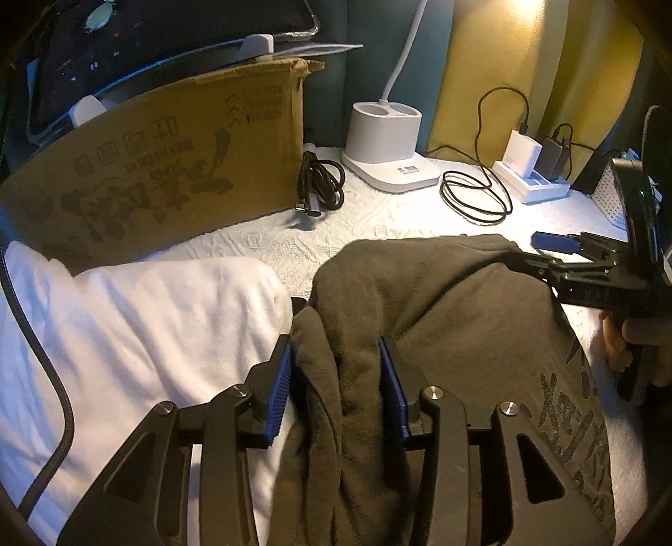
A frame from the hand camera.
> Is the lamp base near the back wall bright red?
No, the lamp base is white.
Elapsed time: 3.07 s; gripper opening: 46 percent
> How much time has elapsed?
The elapsed time is 3.07 s.
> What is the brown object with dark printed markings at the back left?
It is a cardboard box.
> how far between the white textured tablecloth @ x=378, y=226 and the dark olive garment @ x=441, y=302
(in metres)
0.099
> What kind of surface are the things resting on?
A table with a white textured cover
